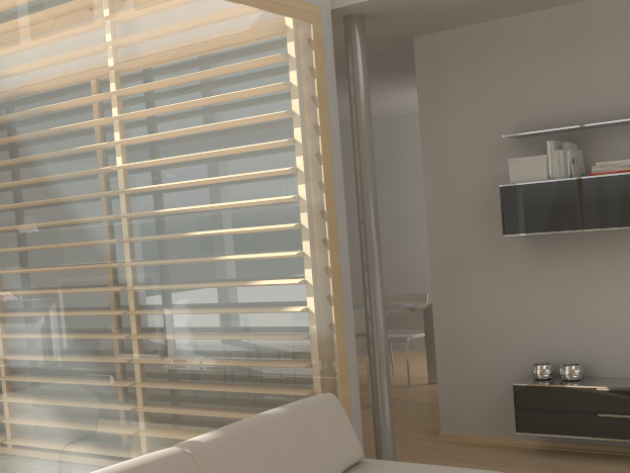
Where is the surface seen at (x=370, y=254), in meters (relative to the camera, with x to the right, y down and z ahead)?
(0.32, 0.10, 5.24)

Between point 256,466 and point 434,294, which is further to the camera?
point 434,294

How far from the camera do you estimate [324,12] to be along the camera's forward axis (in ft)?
16.5

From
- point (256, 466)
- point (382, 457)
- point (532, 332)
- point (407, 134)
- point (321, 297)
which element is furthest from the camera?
point (407, 134)

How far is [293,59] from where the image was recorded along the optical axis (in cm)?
475

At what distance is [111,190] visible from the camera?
11.8 ft

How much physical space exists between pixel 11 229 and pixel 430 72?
3.51 metres

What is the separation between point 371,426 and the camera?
21.7 feet

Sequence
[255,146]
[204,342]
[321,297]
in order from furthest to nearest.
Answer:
[321,297]
[255,146]
[204,342]

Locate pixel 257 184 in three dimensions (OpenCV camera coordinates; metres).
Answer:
(-0.28, -0.26, 4.42)

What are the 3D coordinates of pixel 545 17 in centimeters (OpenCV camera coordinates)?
(140, -132, 554)

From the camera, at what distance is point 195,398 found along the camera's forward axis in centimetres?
394

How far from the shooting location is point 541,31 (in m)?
5.55

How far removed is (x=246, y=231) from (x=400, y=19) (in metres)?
1.92

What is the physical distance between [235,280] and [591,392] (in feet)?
7.50

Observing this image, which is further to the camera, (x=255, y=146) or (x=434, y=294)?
(x=434, y=294)

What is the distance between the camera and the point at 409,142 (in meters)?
10.3

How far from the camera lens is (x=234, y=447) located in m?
2.86

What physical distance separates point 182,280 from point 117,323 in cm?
43

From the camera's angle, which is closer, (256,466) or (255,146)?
(256,466)

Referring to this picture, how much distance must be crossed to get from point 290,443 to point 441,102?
3.40 metres

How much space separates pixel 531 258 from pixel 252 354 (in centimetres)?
217

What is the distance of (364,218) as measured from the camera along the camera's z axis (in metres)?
5.24
